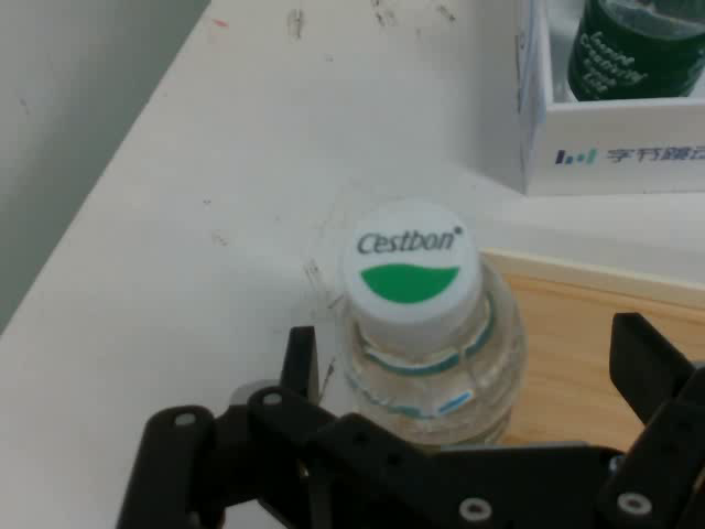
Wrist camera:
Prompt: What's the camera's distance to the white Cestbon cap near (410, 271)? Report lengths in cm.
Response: 14.7 cm.

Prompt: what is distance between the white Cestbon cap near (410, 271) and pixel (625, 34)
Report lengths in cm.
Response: 19.1 cm.

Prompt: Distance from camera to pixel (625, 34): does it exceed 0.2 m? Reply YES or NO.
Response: YES.

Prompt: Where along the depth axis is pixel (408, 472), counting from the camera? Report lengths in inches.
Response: 4.0 in.

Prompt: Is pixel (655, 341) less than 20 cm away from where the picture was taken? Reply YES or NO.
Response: YES.

